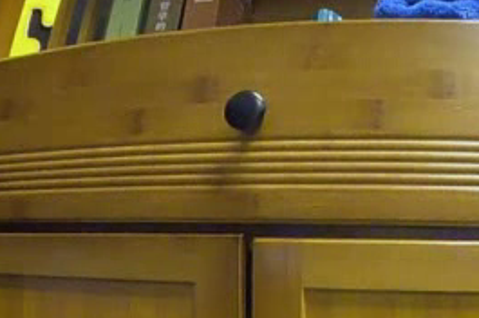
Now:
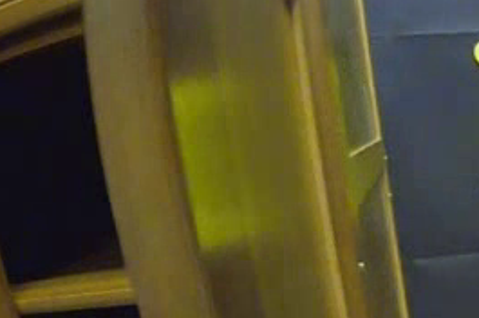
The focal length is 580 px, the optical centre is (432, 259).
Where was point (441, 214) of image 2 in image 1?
out of view
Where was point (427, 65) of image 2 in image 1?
out of view
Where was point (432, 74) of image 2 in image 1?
out of view
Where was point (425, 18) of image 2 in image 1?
out of view
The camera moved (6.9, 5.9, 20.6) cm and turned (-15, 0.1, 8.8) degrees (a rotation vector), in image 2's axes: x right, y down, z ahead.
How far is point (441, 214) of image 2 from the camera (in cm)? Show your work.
In image 1: out of view, so can't triangulate
Depth by eye ≈ 90.0 cm
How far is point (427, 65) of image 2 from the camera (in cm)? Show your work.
In image 1: out of view, so can't triangulate
Depth by eye ≈ 83.6 cm
